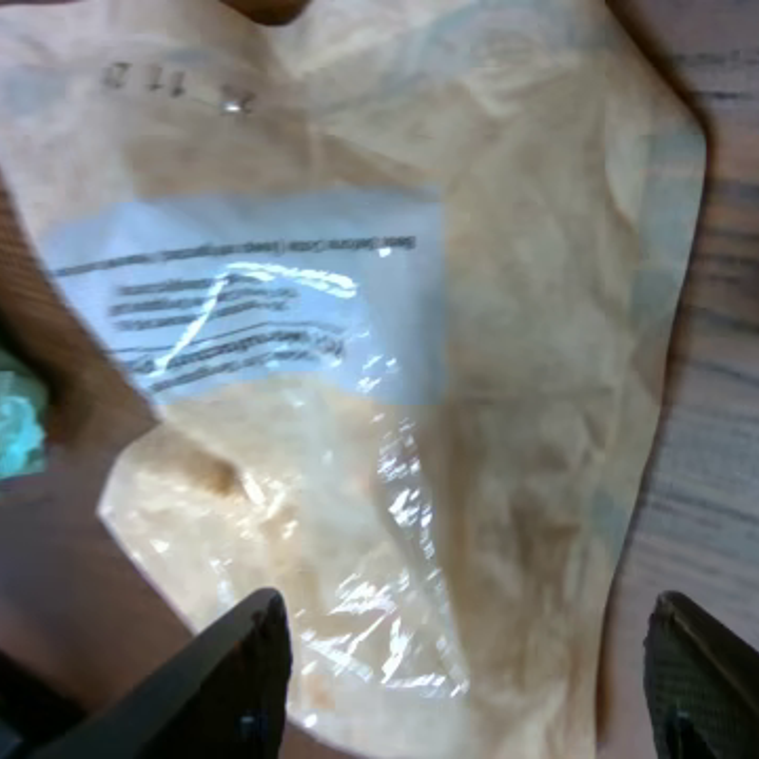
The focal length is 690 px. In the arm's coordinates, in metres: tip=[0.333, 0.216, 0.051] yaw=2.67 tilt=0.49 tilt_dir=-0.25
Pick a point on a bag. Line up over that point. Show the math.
Bag: at (359, 201)
Spot straight below the gripper: (584, 441)
Error right in the picture ≈ -0.036 m
Error up in the picture ≈ 0.047 m
Picture right, in the arm's axes = (cos(yaw), sin(yaw)) = (cos(2.67), sin(2.67)) = (-0.891, 0.454)
Picture up, in the arm's axes = (-sin(yaw), cos(yaw)) = (-0.454, -0.891)
Move = error right · picture right + error up · picture up = -0.036 · (-0.891, 0.454) + 0.047 · (-0.454, -0.891) = (0.011, -0.058) m
Goal = tip + move = (0.333, 0.216) + (0.011, -0.058) = (0.344, 0.158) m
Distance to move = √(0.011² + (-0.058)²) = 0.059 m
Lined up already (within 0.02 m)? 0.059 ≥ 0.02, so no
